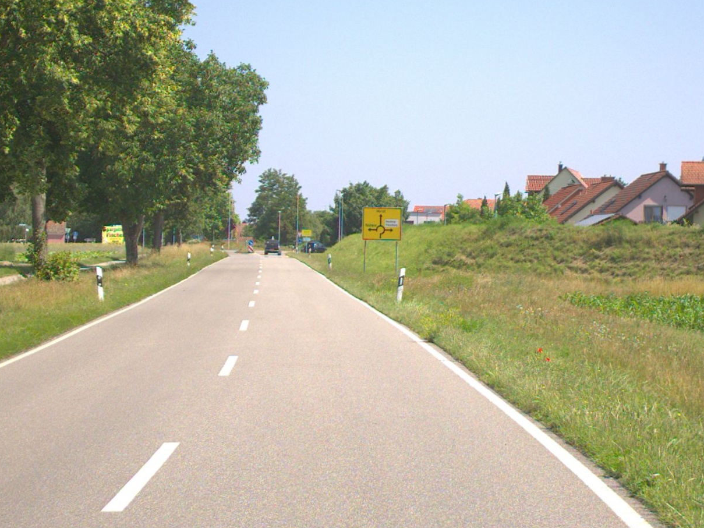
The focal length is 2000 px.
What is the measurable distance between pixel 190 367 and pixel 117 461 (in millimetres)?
10580

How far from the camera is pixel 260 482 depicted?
1287 cm

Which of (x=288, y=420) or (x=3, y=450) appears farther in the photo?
(x=288, y=420)

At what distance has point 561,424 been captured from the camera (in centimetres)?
1696

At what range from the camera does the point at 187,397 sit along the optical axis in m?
19.8

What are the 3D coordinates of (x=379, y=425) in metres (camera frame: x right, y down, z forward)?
(0.24, 1.36, 16.96)

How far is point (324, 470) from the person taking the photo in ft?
44.6

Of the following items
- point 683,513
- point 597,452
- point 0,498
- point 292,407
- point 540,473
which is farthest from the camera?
point 292,407

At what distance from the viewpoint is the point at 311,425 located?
16.9 metres

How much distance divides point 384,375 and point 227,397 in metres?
3.91

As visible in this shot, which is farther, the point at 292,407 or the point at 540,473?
the point at 292,407

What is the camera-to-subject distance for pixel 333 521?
11.0 m

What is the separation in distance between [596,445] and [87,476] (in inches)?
155

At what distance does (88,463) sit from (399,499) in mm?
3076

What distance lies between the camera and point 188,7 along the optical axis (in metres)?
39.1

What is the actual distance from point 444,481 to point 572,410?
3874mm

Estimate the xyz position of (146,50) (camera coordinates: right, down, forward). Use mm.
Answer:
(-4113, -4246, 39992)

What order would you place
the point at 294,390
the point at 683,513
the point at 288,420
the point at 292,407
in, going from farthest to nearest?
the point at 294,390, the point at 292,407, the point at 288,420, the point at 683,513

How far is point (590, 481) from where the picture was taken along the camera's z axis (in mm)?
12848

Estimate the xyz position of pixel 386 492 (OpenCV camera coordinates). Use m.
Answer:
(0.21, 1.40, 12.34)

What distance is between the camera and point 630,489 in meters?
12.4

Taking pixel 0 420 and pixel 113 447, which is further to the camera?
pixel 0 420

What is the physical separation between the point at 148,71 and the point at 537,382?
72.2 ft
